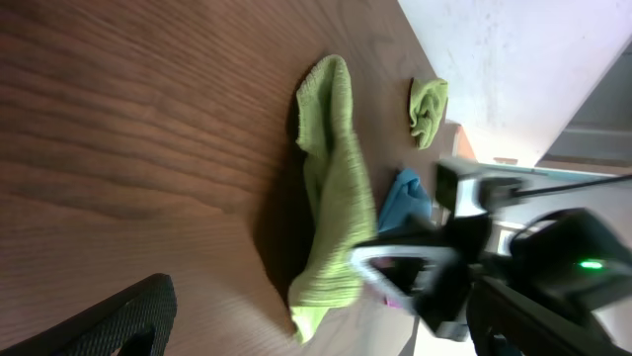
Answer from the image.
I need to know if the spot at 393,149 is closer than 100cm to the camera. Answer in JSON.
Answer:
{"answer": true}
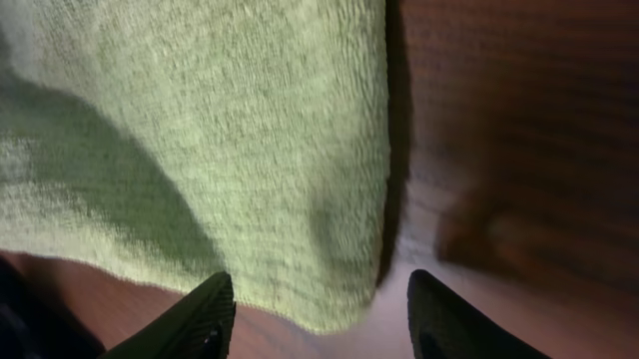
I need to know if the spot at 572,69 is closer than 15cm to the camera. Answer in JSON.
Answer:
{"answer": true}
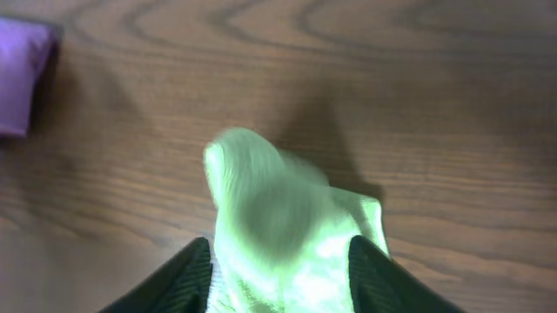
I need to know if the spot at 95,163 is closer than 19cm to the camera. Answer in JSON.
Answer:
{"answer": false}
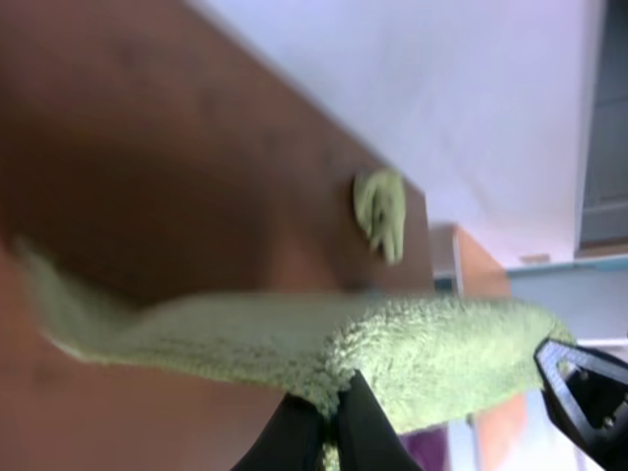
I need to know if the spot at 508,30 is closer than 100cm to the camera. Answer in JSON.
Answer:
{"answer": true}
